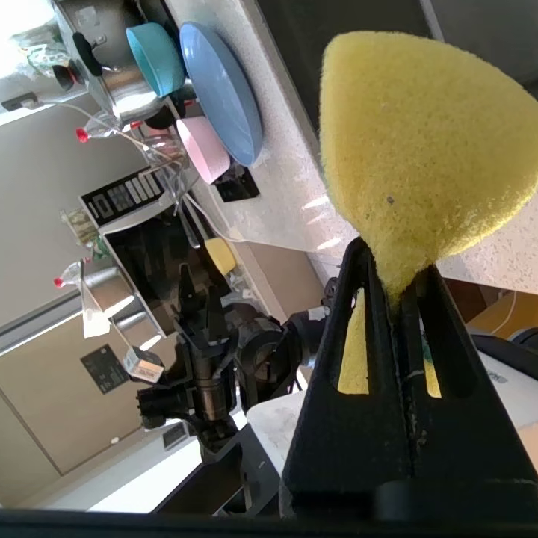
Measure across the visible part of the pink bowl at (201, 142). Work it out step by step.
Real span ≈ 11.2 cm
Endpoints: (187, 118), (220, 176)
Span in the image = √((220 - 187)² + (176 - 118)²) = 67 px
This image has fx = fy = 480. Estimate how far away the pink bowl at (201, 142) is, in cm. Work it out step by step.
Depth = focal length · real span / span in the image = 480 · 11.2 / 67 = 80.2 cm
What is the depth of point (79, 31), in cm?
88.1
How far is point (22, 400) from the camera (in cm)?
289.7
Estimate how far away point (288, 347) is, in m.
0.686
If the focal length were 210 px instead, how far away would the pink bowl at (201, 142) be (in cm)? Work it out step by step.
Depth = focal length · real span / span in the image = 210 · 11.2 / 67 = 35.1 cm
